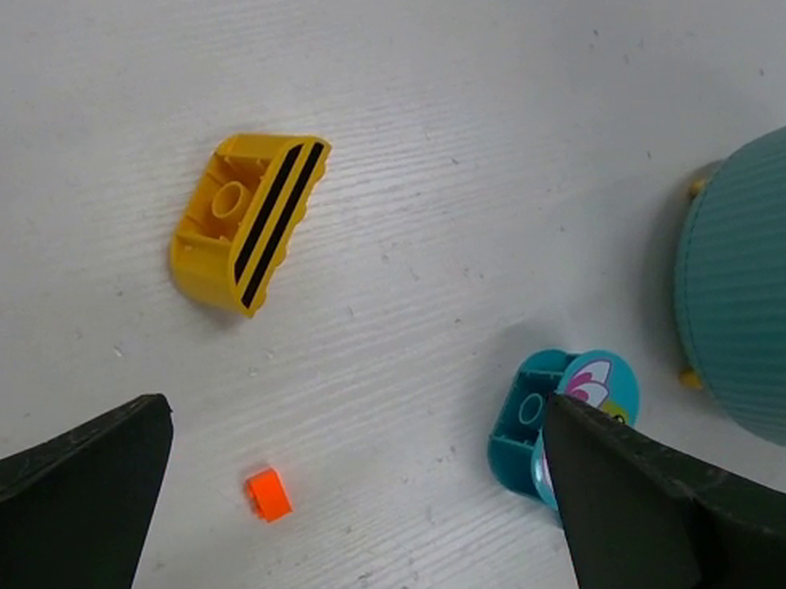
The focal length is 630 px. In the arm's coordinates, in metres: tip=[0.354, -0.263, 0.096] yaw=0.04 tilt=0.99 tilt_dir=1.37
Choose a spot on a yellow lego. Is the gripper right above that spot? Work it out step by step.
Yellow lego: at (246, 209)
Where the gripper would land: (283, 397)
Error right in the picture ≈ -0.019 m
Error up in the picture ≈ 0.060 m
Picture right, in the arm's axes = (cos(yaw), sin(yaw)) = (cos(0.04), sin(0.04)) = (0.999, 0.040)
Picture up, in the arm's axes = (-sin(yaw), cos(yaw)) = (-0.040, 0.999)
Move = error right · picture right + error up · picture up = -0.019 · (0.999, 0.040) + 0.060 · (-0.040, 0.999) = (-0.021, 0.059) m
Goal = tip + move = (0.354, -0.263) + (-0.021, 0.059) = (0.333, -0.204) m
Distance to move = √((-0.021)² + 0.059²) = 0.063 m
Lined up (within 0.02 m)? 0.063 ≥ 0.02, so no
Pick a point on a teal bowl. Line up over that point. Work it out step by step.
Teal bowl: at (780, 313)
Where the gripper would land: (283, 397)
Error right in the picture ≈ 0.163 m
Error up in the picture ≈ 0.029 m
Picture right, in the arm's axes = (cos(yaw), sin(yaw)) = (cos(0.04), sin(0.04)) = (0.999, 0.040)
Picture up, in the arm's axes = (-sin(yaw), cos(yaw)) = (-0.040, 0.999)
Move = error right · picture right + error up · picture up = 0.163 · (0.999, 0.040) + 0.029 · (-0.040, 0.999) = (0.162, 0.035) m
Goal = tip + move = (0.354, -0.263) + (0.162, 0.035) = (0.516, -0.228) m
Distance to move = √(0.162² + 0.035²) = 0.166 m
Lined up already (within 0.02 m)? 0.166 ≥ 0.02, so no
